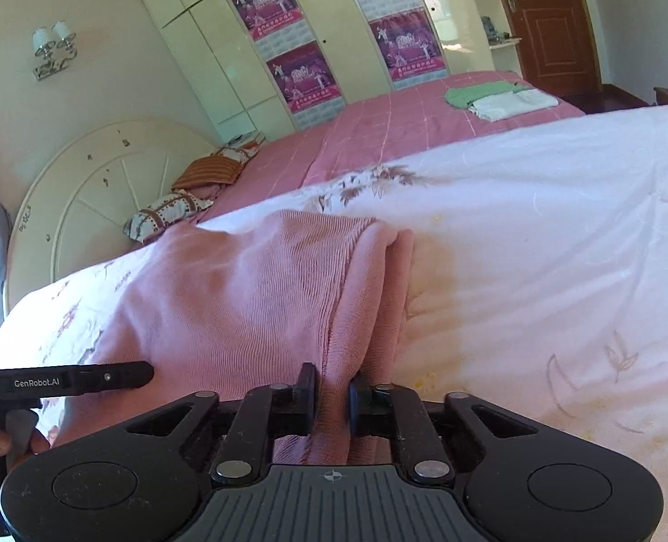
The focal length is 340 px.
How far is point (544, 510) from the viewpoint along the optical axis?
39mm

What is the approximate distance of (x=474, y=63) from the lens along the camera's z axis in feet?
5.833

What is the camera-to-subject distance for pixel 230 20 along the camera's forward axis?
5.687ft

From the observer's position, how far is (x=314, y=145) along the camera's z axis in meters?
1.487

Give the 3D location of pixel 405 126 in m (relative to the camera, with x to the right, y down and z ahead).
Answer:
(0.248, -0.510, 1.098)

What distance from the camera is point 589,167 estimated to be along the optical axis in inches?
7.89

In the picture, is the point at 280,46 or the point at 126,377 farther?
the point at 280,46

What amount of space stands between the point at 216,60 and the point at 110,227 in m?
1.431

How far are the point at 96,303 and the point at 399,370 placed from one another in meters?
0.478

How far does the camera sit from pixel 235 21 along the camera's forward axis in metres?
1.740

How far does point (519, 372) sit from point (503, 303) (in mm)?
42

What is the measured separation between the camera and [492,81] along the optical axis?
3.922ft

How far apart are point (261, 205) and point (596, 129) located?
370mm

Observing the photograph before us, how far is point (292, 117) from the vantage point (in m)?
2.207

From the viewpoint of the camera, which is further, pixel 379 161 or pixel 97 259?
pixel 97 259

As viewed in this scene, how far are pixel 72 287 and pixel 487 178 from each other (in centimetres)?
74.1

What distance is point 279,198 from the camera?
372mm

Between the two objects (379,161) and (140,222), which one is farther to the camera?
(140,222)

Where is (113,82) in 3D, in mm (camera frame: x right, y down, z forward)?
(-1249, -1106, 1409)

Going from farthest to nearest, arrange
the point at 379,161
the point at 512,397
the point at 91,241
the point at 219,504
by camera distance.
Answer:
the point at 91,241 → the point at 379,161 → the point at 512,397 → the point at 219,504

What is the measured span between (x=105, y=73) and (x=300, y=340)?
2.118 meters

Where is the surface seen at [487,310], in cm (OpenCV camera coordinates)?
(8.0, 2.0, 16.3)

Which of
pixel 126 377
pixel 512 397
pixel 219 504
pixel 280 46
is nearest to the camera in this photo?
pixel 219 504
